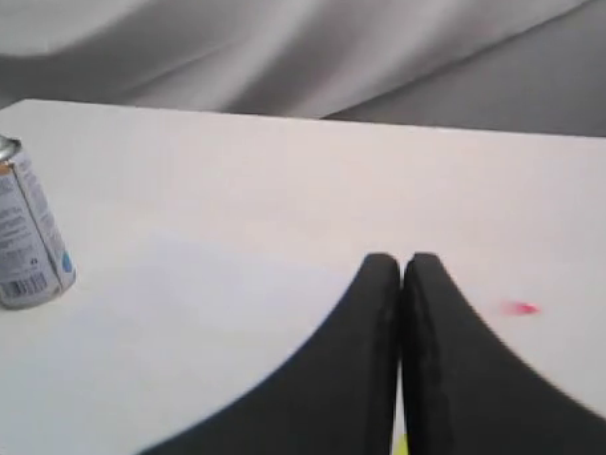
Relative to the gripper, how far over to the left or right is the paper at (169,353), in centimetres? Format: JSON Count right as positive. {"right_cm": -16.2}
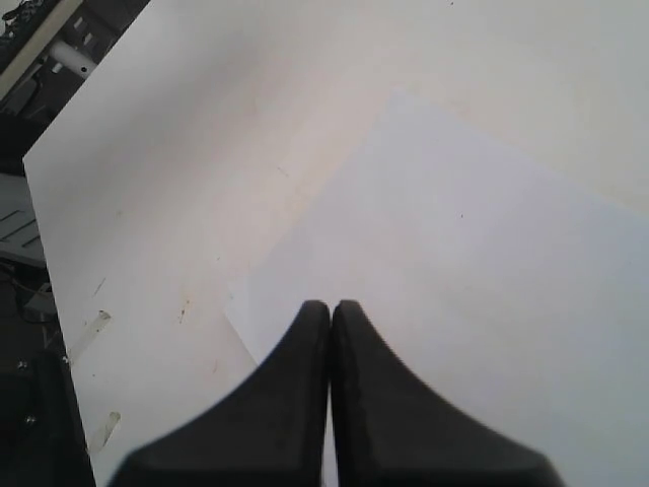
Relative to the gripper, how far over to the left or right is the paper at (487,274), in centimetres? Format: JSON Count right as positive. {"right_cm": 10.1}
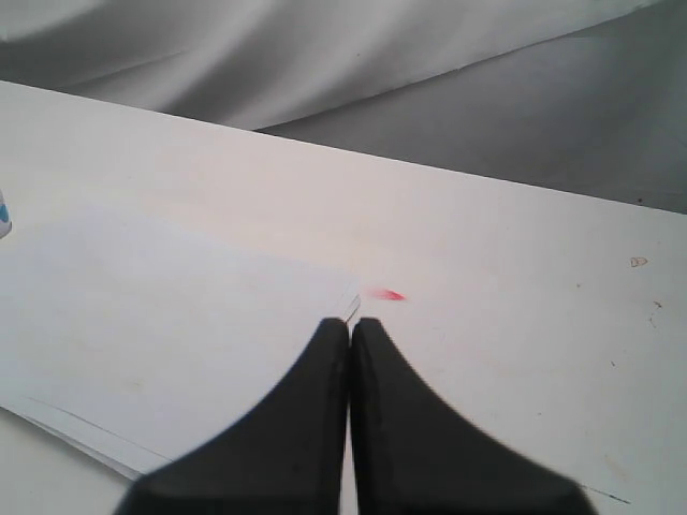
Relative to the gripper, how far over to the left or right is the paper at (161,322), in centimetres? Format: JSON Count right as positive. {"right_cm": -14.6}
